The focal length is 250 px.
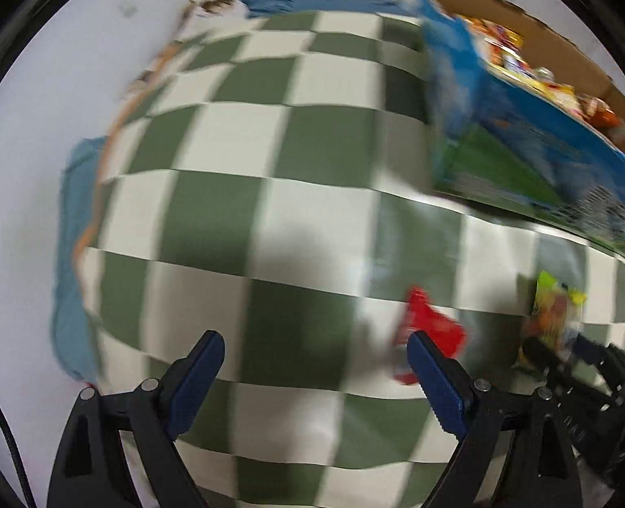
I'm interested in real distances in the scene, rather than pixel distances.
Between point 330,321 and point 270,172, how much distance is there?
0.364ft

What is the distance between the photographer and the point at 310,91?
0.596 ft

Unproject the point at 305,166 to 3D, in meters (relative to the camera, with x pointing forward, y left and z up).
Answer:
(0.171, 0.005, 0.062)

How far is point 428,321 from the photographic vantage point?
144 mm

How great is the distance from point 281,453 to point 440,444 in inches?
5.24

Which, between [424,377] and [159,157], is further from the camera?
[159,157]

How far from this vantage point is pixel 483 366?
0.15m

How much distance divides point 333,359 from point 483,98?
17.0cm

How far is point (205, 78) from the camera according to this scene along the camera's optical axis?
19.8 cm

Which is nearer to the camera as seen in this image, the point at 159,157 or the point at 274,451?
the point at 274,451

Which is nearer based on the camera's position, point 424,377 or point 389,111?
point 424,377

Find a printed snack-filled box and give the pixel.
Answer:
[529,120]

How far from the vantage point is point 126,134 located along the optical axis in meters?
0.20

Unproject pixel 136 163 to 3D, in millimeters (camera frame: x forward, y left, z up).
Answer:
(182, 165, 86)

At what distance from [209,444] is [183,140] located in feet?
0.83

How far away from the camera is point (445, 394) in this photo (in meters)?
0.07

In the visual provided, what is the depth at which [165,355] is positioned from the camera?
0.15 meters

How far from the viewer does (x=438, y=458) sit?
0.14 m
